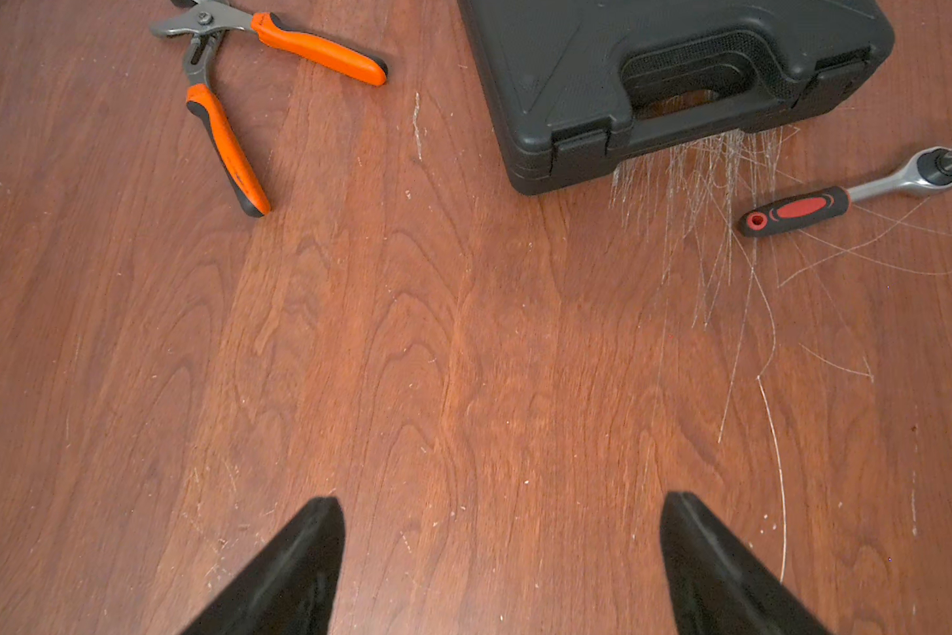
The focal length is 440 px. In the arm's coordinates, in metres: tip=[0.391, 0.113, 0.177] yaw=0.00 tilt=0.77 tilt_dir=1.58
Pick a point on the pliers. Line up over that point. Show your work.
Pliers: at (229, 142)
Spot straight below the gripper: (515, 464)
Gap right in the picture ≈ -0.189 m
Gap up in the picture ≈ 0.184 m
Picture right, in the arm's axes = (cos(yaw), sin(yaw)) = (cos(0.00), sin(0.00)) = (1.000, 0.000)
Picture up, in the arm's axes = (-sin(yaw), cos(yaw)) = (0.000, 1.000)
Move = gap right × picture right + gap up × picture up = -0.189 × (1.000, 0.000) + 0.184 × (0.000, 1.000) = (-0.189, 0.184) m
New position = tip + move = (0.391, 0.113) + (-0.189, 0.184) = (0.202, 0.297) m
Length of the move = √((-0.189)² + 0.184²) = 0.264 m
Already lined up (within 0.02 m)? 0.264 ≥ 0.02, so no
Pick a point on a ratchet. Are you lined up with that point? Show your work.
Ratchet: at (863, 192)
Spot straight below the gripper: (515, 464)
Gap right in the picture ≈ 0.226 m
Gap up in the picture ≈ 0.155 m
Picture right, in the arm's axes = (cos(yaw), sin(yaw)) = (cos(0.00), sin(0.00)) = (1.000, 0.000)
Picture up, in the arm's axes = (-sin(yaw), cos(yaw)) = (0.000, 1.000)
Move = gap right × picture right + gap up × picture up = 0.226 × (1.000, 0.000) + 0.155 × (0.000, 1.000) = (0.226, 0.155) m
New position = tip + move = (0.391, 0.113) + (0.226, 0.155) = (0.617, 0.268) m
Length of the move = √(0.226² + 0.155²) = 0.274 m
Lined up (within 0.02 m)? 0.274 ≥ 0.02, so no
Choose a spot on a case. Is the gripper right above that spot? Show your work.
Case: at (659, 21)
Spot straight below the gripper: (515, 464)
Gap right in the picture ≈ 0.082 m
Gap up in the picture ≈ 0.226 m
Picture right, in the arm's axes = (cos(yaw), sin(yaw)) = (cos(0.00), sin(0.00)) = (1.000, 0.000)
Picture up, in the arm's axes = (-sin(yaw), cos(yaw)) = (0.000, 1.000)
Move = gap right × picture right + gap up × picture up = 0.082 × (1.000, 0.000) + 0.226 × (0.000, 1.000) = (0.082, 0.226) m
New position = tip + move = (0.391, 0.113) + (0.082, 0.226) = (0.473, 0.339) m
Length of the move = √(0.082² + 0.226²) = 0.240 m
Lined up (within 0.02 m)? 0.240 ≥ 0.02, so no
